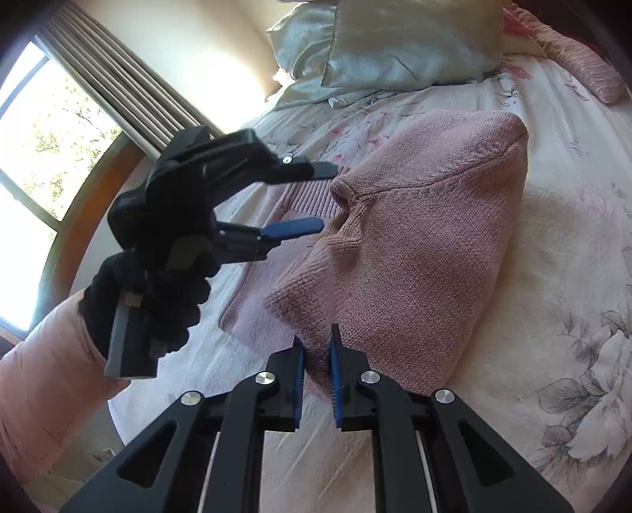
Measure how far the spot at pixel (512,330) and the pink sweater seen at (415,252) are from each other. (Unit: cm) Estimated: 11.6 centimetres.
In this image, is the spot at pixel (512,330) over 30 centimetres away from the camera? No.
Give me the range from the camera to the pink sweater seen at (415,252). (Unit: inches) I'd estimate 5.9 inches.
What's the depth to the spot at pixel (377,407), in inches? 2.5 inches from the camera.
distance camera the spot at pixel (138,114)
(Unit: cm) Depth: 73.4 centimetres.
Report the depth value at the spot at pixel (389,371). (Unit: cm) About 13.6 centimetres.
